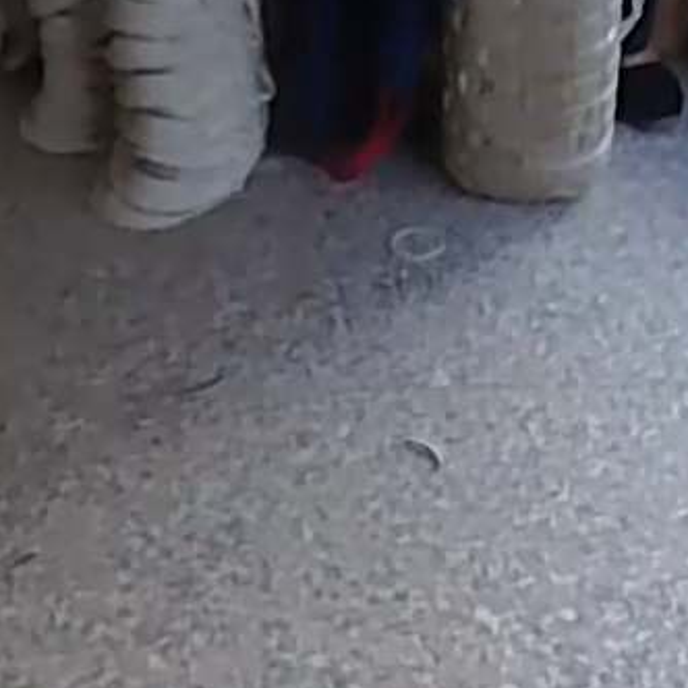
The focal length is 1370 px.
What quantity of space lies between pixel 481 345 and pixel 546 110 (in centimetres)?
26.6

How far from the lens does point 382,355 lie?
1256mm

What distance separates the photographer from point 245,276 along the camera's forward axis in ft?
4.436

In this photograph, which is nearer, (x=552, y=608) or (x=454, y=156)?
(x=552, y=608)

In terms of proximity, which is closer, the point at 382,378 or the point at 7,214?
the point at 382,378

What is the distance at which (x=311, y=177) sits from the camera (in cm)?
148.7

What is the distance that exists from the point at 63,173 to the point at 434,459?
1.909 ft

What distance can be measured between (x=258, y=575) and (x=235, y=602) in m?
0.030

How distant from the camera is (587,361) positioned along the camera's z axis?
124.6 cm

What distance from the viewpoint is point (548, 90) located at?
135.1 cm

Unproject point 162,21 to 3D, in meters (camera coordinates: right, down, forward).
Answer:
(-0.184, -0.328, 1.396)

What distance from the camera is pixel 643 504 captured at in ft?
3.650

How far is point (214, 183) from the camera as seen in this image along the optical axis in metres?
1.441

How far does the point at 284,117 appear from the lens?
1.500 m

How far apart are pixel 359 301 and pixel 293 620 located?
1.267ft

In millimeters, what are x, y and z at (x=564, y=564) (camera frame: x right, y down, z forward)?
(172, 172, 1064)

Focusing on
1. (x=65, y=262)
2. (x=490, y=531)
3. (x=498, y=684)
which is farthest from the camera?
(x=65, y=262)

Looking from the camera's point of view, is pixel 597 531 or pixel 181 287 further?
pixel 181 287

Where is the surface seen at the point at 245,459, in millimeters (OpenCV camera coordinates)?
(-83, 97, 1162)

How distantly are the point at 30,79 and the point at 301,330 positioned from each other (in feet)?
1.882

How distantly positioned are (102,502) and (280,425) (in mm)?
165

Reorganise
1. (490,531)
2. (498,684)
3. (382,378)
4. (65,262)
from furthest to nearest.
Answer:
1. (65,262)
2. (382,378)
3. (490,531)
4. (498,684)

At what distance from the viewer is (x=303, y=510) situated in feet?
3.647
